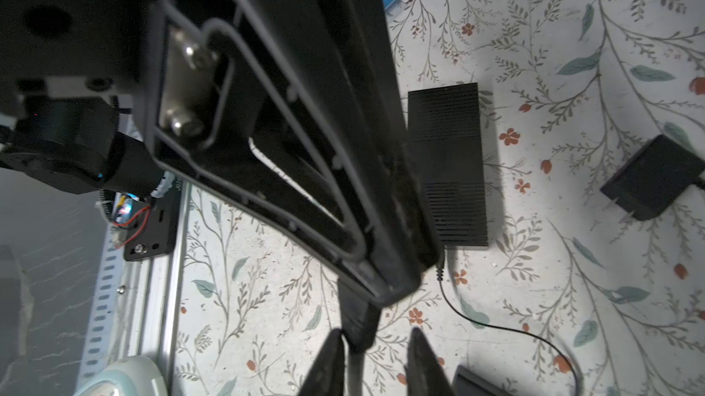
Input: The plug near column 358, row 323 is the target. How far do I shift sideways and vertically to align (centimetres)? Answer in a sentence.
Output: The offset is 0.4 cm to the left and 1.5 cm up.
